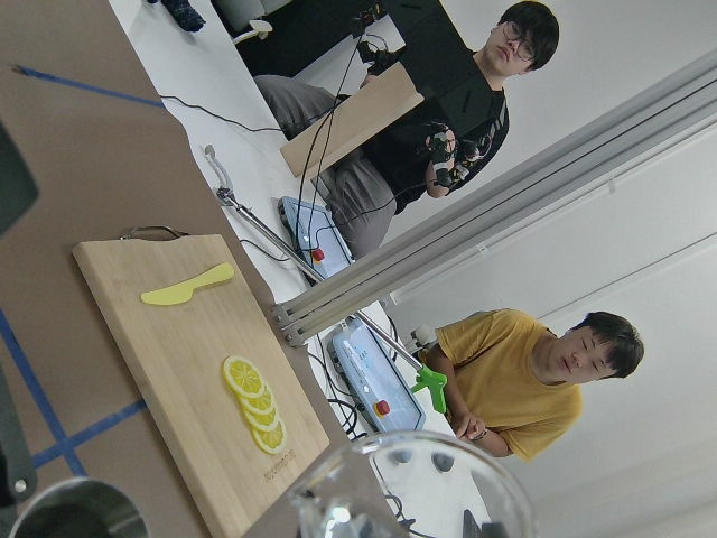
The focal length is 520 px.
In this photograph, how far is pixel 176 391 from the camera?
20.62 inches

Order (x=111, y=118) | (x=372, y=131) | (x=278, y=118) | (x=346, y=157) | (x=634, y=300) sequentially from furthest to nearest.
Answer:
1. (x=634, y=300)
2. (x=346, y=157)
3. (x=278, y=118)
4. (x=372, y=131)
5. (x=111, y=118)

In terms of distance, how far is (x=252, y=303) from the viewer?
715 mm

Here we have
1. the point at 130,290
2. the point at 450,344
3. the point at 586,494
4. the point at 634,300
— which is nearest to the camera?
the point at 130,290

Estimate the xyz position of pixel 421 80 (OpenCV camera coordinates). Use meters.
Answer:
(0.152, -0.461, 1.276)

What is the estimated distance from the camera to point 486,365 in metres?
1.781

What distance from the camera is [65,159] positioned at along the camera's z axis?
1.903 ft

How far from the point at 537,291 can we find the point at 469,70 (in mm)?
1539

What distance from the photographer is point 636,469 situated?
98.29 inches

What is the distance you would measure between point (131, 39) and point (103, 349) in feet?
2.604

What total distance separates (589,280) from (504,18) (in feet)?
4.524

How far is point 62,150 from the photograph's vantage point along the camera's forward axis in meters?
0.582

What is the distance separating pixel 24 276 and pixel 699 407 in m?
2.748

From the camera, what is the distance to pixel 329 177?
1657 millimetres

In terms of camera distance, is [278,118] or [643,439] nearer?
[278,118]

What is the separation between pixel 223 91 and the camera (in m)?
1.303

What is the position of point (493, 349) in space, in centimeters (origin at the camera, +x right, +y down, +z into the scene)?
(45.7, 28.0, 177.3)

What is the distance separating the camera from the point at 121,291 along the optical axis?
1.726ft

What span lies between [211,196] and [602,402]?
2.347 meters

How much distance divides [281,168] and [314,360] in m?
0.578

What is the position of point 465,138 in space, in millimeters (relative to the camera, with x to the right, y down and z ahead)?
(260, -317, 1273)

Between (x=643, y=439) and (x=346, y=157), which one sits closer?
(x=346, y=157)
